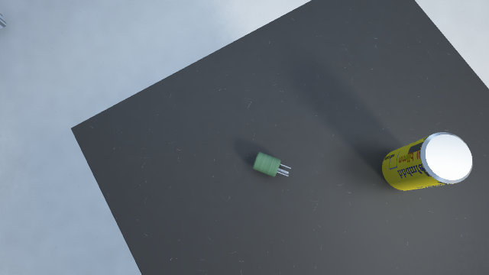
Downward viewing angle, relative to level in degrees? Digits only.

76

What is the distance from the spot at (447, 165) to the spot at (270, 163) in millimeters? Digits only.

232

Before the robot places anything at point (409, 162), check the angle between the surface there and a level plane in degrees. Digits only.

90

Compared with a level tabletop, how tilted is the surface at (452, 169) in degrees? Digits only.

0

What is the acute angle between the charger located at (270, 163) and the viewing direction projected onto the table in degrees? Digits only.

70

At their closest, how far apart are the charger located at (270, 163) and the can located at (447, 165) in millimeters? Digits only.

149

